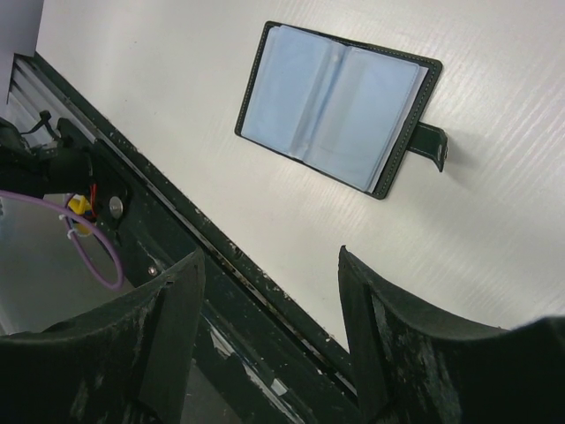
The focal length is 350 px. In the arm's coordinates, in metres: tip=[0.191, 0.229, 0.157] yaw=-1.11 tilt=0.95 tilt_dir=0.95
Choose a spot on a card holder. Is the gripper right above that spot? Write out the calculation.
Card holder: at (426, 140)
Where the gripper would land: (379, 227)
Error right in the picture ≈ 0.035 m
Error up in the picture ≈ 0.063 m
Picture right, in the arm's axes = (cos(yaw), sin(yaw)) = (cos(-1.11), sin(-1.11)) = (0.445, -0.896)
Picture up, in the arm's axes = (-sin(yaw), cos(yaw)) = (0.896, 0.445)
Move = error right · picture right + error up · picture up = 0.035 · (0.445, -0.896) + 0.063 · (0.896, 0.445) = (0.072, -0.003) m
Goal = tip + move = (0.191, 0.229) + (0.072, -0.003) = (0.263, 0.226) m
Length of the move = √(0.072² + (-0.003)²) = 0.072 m
Lined up (within 0.02 m)? 0.072 ≥ 0.02, so no
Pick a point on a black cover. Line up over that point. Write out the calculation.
Black cover: at (434, 65)
Where the gripper would land: (379, 227)
Error right in the picture ≈ 0.039 m
Error up in the picture ≈ 0.113 m
Picture right, in the arm's axes = (cos(yaw), sin(yaw)) = (cos(-1.11), sin(-1.11)) = (0.445, -0.896)
Picture up, in the arm's axes = (-sin(yaw), cos(yaw)) = (0.896, 0.445)
Move = error right · picture right + error up · picture up = 0.039 · (0.445, -0.896) + 0.113 · (0.896, 0.445) = (0.119, 0.015) m
Goal = tip + move = (0.191, 0.229) + (0.119, 0.015) = (0.310, 0.244) m
Length of the move = √(0.119² + 0.015²) = 0.120 m
Lined up before the move (within 0.02 m)? 0.120 ≥ 0.02, so no
